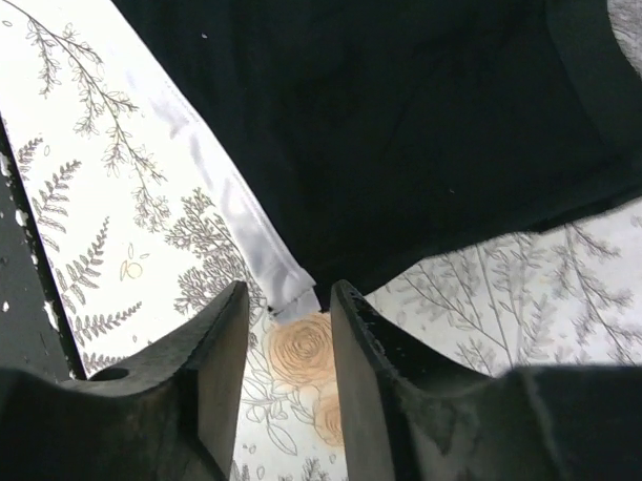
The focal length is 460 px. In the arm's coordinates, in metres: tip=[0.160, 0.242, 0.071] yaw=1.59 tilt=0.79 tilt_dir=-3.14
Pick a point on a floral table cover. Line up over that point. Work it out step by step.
Floral table cover: pixel (606, 291)
Going straight down, the gripper lands at: (287, 263)
Offset right in the picture ≈ 0.157 m
Offset up in the picture ≈ -0.016 m
Picture right, in the arm's axes = (cos(yaw), sin(yaw)) = (cos(1.59), sin(1.59)) = (-0.019, 1.000)
Picture up, in the arm's axes = (-sin(yaw), cos(yaw)) = (-1.000, -0.019)
Move = offset right × picture right + offset up × picture up = 0.157 × (-0.019, 1.000) + (-0.016) × (-1.000, -0.019) = (0.013, 0.157) m
Target = tip + move = (0.160, 0.242) + (0.013, 0.157) = (0.173, 0.399) m
Length of the move = √(0.013² + 0.157²) = 0.158 m
Lined up already (within 0.02 m)? 0.158 ≥ 0.02, so no
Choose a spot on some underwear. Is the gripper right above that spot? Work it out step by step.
Underwear: pixel (425, 113)
Going straight down, the gripper lands at: (287, 263)
Offset right in the picture ≈ 0.061 m
Offset up in the picture ≈ 0.067 m
Picture right, in the arm's axes = (cos(yaw), sin(yaw)) = (cos(1.59), sin(1.59)) = (-0.019, 1.000)
Picture up, in the arm's axes = (-sin(yaw), cos(yaw)) = (-1.000, -0.019)
Move = offset right × picture right + offset up × picture up = 0.061 × (-0.019, 1.000) + 0.067 × (-1.000, -0.019) = (-0.068, 0.060) m
Target = tip + move = (0.160, 0.242) + (-0.068, 0.060) = (0.092, 0.302) m
Length of the move = √((-0.068)² + 0.060²) = 0.091 m
Lined up (within 0.02 m)? 0.091 ≥ 0.02, so no
